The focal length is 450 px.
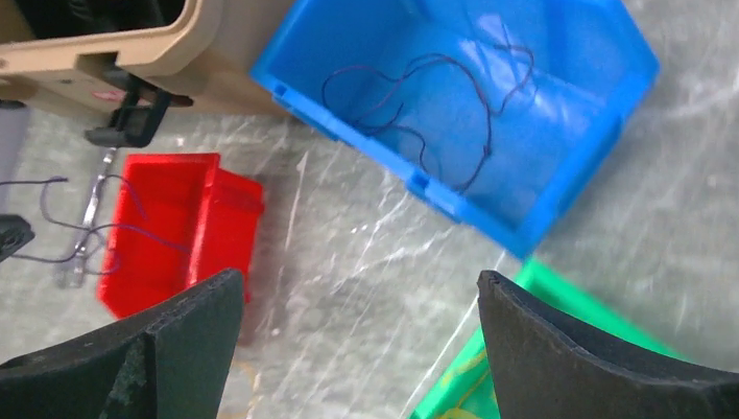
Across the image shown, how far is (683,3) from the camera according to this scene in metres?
0.337

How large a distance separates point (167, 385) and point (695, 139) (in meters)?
0.360

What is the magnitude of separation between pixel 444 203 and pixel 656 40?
22.6cm

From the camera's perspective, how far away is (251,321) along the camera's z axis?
438mm

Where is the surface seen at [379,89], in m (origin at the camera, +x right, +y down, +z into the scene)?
(0.009, -0.112, 0.428)

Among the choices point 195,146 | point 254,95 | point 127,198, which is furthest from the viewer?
point 195,146

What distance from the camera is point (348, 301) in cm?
39.9

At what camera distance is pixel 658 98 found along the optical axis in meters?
0.330

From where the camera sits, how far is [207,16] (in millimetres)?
303

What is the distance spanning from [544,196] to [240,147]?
1.069ft

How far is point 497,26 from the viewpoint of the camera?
1.140 ft

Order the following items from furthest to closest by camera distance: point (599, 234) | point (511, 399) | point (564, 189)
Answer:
point (599, 234) > point (564, 189) > point (511, 399)

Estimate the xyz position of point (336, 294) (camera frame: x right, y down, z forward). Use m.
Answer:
(-0.030, 0.076, 0.405)

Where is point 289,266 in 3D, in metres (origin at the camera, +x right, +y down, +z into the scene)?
(-0.076, 0.055, 0.432)

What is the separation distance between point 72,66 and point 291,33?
16.9cm

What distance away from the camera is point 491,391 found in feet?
1.093

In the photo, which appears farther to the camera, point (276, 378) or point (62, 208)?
point (62, 208)

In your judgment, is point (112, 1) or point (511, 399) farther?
point (112, 1)

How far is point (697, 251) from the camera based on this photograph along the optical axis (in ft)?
0.981

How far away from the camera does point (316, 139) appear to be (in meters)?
0.451

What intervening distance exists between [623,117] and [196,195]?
1.353ft

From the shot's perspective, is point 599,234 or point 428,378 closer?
point 599,234

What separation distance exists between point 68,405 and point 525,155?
13.57 inches
